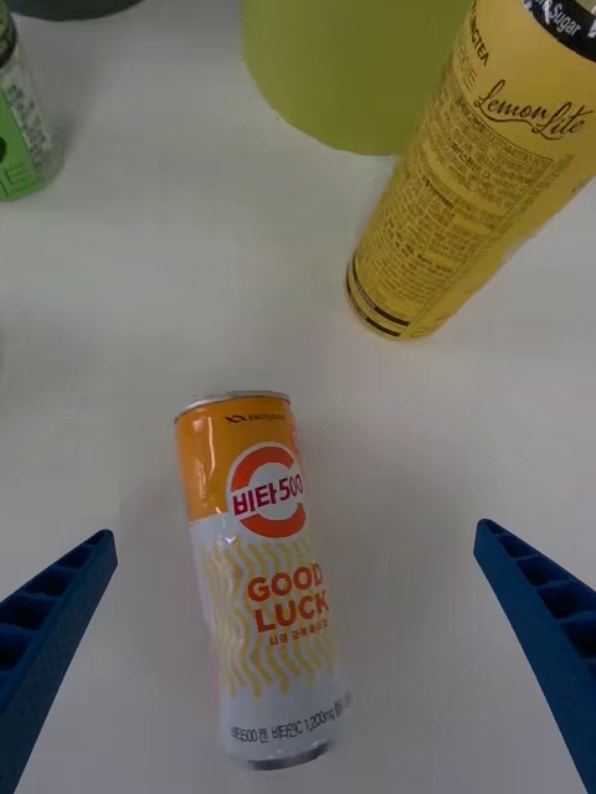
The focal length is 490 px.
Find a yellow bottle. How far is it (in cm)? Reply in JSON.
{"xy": [514, 119], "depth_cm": 13.6}
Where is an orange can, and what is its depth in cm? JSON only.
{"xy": [279, 679], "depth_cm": 16.6}
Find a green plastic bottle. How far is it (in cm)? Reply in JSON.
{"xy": [354, 76], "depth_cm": 25.9}
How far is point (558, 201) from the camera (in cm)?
16.1
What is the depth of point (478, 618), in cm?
23.6
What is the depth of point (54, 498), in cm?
22.0
